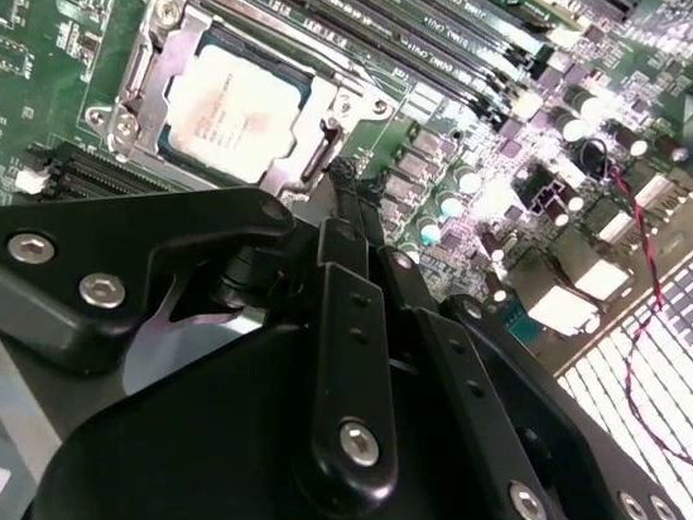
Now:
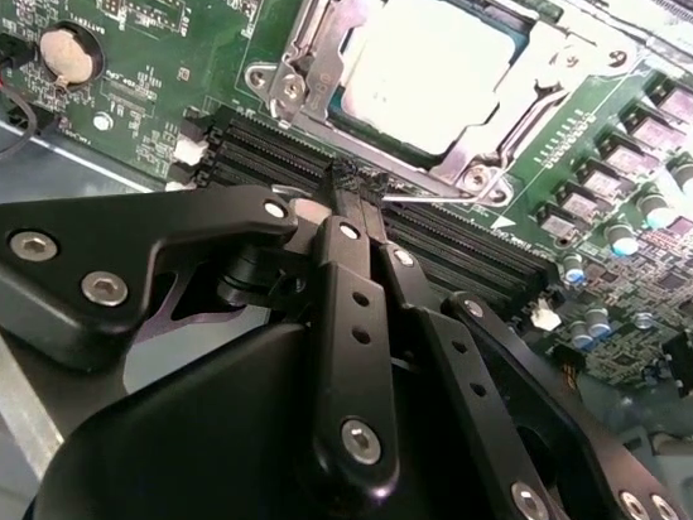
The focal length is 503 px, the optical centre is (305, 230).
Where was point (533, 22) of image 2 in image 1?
[312, 76]
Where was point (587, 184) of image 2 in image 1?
hidden
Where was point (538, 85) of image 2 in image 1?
[325, 126]
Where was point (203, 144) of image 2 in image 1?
[44, 174]
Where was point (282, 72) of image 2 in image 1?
[117, 112]
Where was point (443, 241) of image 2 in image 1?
hidden
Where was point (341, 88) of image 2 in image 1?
[167, 127]
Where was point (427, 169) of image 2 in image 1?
hidden
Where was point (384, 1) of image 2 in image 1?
[196, 56]
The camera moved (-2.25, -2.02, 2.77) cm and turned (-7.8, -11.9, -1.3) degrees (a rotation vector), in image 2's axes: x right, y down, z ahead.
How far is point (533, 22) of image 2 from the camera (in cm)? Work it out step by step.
Same point in image 1: (312, 76)
Lens distortion: small
Without the rotation = (312, 76) rotated by (7.8, 11.9, 1.3) degrees = (426, -7)
Disparity in x = 426 - 533 = -107 px
Pixels from centre = 426 - 305 = 121 px
Depth = (focal length * move right - pixels from centre * move ahead) / disparity = (503 * (-2.25) - 121 * 2.77) / (-107) = (-1131.75 - 335.17) / (-107) = -1466.92 / (-107) = 13.7 cm
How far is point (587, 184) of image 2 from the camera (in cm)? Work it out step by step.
Same point in image 1: hidden, so can't triangulate
Depth ~ 16.1 cm
